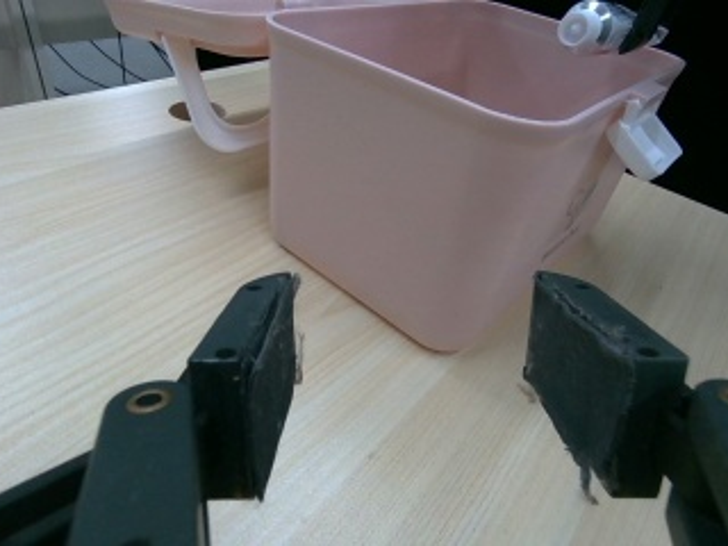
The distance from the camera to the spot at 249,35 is 10 inches.
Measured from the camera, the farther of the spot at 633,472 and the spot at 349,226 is the spot at 349,226.
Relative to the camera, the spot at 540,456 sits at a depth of 8 inches.
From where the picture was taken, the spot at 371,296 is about 10 inches away.
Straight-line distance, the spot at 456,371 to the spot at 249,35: 8 inches.
